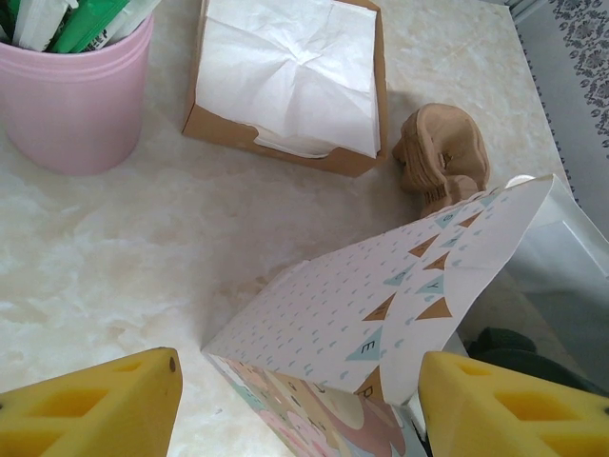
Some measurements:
depth at the point at (272,430) (centimetres)	33
extra camera distance the point at (82,270) compared to the point at (549,406) (centimetres)	23
the point at (203,324) range from camera (centimetres)	33
